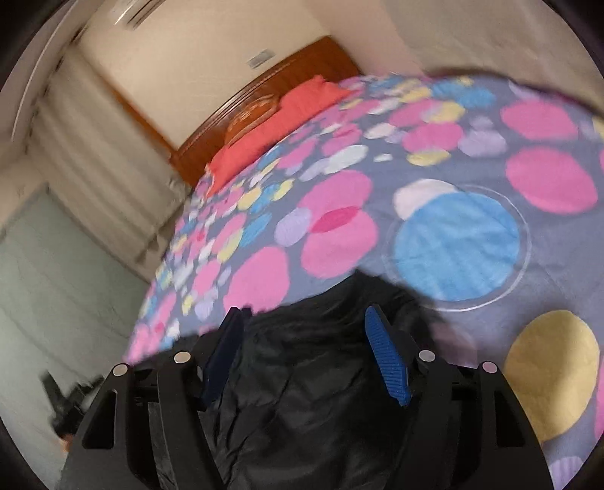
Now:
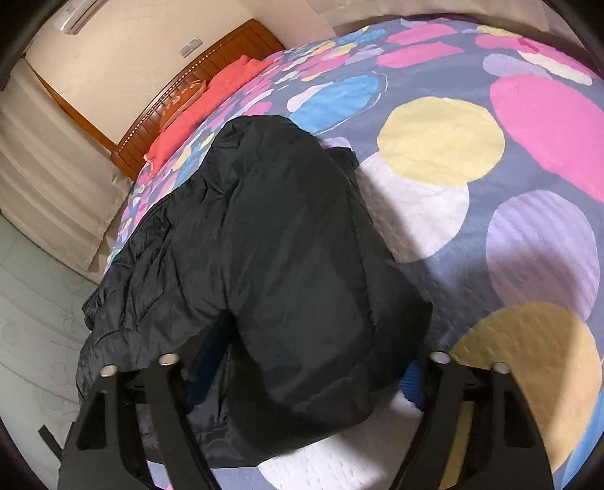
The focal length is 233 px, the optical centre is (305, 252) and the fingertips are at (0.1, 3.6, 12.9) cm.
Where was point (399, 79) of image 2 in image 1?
[543, 247]
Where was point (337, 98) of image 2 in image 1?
[468, 237]
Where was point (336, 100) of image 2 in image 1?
[466, 242]
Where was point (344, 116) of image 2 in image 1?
[480, 296]
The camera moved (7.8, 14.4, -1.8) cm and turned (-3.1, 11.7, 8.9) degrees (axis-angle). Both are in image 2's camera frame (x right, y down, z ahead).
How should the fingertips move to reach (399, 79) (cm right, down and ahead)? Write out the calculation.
In image 1: (543, 247)
Lens distortion: too large to triangulate
Depth by eye ≈ 19.1 cm
Right of the camera ≈ 10.6 cm
Down from the camera ≈ -19.4 cm
Offset = (right, down, depth) - fingertips = (10.6, -19.4, 19.1) - (0.1, 3.6, 12.9) = (10.5, -23.0, 6.2) cm
Between the fingers? no
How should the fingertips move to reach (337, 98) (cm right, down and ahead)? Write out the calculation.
In image 1: (468, 237)
Lens distortion: too large to triangulate
Depth by eye ≈ 24.4 cm
Right of the camera ≈ 4.1 cm
Down from the camera ≈ -19.4 cm
Offset = (right, down, depth) - fingertips = (4.1, -19.4, 24.4) - (0.1, 3.6, 12.9) = (4.0, -23.0, 11.5) cm
Between the fingers? no
